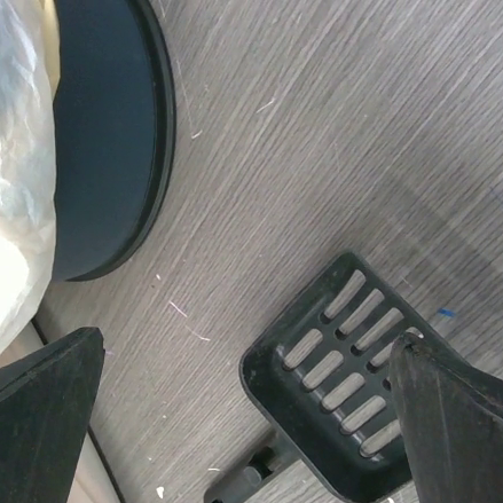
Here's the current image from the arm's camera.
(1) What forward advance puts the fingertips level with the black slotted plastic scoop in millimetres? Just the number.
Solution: 61
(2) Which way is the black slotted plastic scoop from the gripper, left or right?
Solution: right
